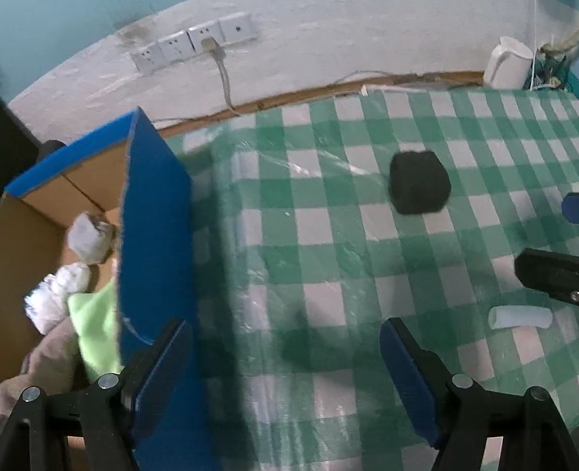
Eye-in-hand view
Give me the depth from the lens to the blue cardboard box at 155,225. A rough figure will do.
approximately 20cm
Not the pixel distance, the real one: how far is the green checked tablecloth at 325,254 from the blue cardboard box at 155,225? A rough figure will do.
approximately 13cm
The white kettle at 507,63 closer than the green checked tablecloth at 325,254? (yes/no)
no
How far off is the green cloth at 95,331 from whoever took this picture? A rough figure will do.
approximately 20cm
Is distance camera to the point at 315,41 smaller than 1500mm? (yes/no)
yes
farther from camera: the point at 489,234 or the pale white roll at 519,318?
the point at 489,234
